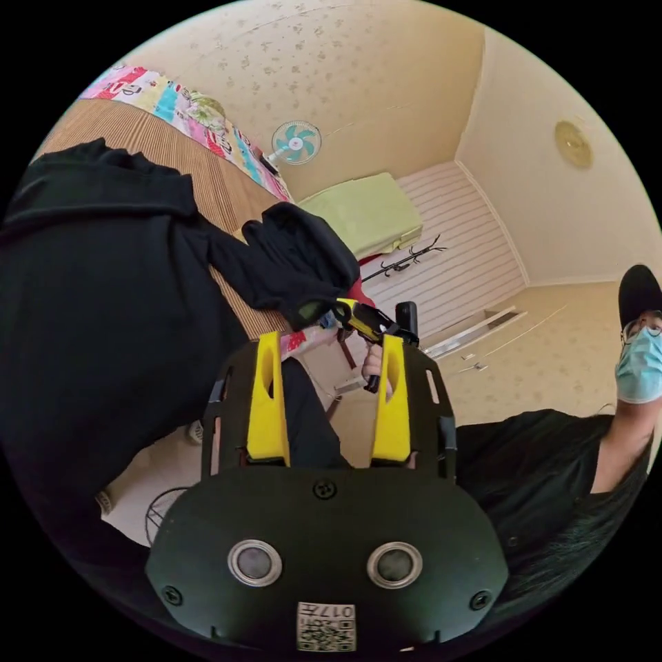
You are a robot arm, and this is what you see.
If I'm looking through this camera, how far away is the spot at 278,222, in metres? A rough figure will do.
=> That's 0.44 metres.
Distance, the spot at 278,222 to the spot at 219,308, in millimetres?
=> It comes to 292 millimetres.
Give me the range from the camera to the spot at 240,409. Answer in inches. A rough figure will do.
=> Somewhere near 3 inches.
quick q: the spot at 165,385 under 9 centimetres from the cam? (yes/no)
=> no
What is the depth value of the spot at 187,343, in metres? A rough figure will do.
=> 0.23 metres or so.
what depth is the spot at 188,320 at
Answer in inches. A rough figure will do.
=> About 9 inches.
